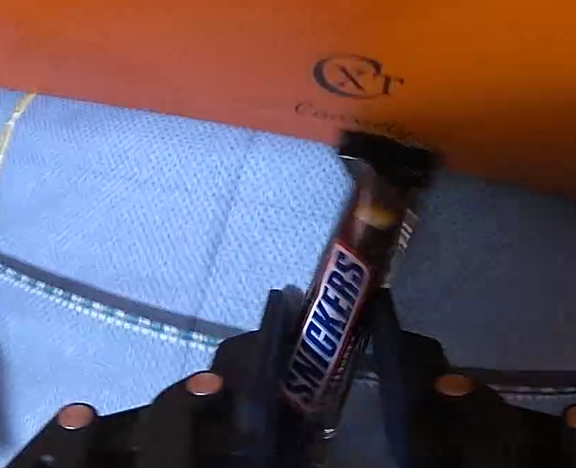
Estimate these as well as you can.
Input: How far is point (x=513, y=141) from where the picture was taken (inches)? No need to be exact.
Output: 4 inches
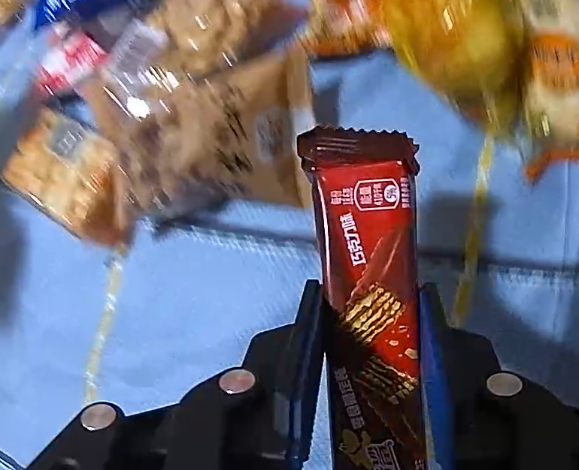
Input: How far is point (x=389, y=199) from where the picture was taken (inches)? No need to be exact.
Output: 4 inches
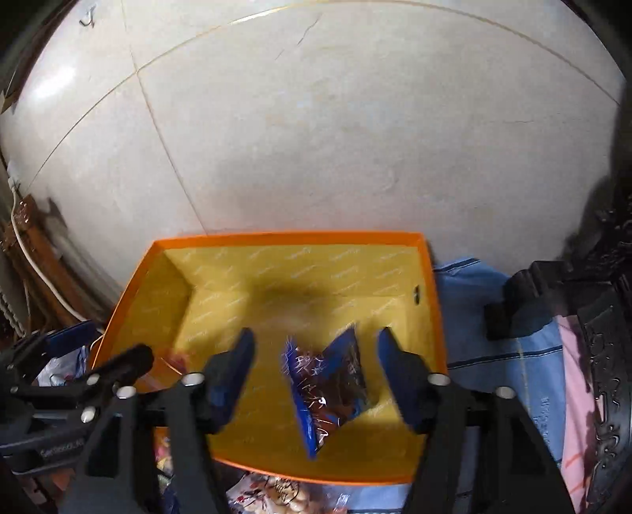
Input: How far is point (x=158, y=377) from where the picture was taken (inches)? No need to be exact.
Output: 10 inches
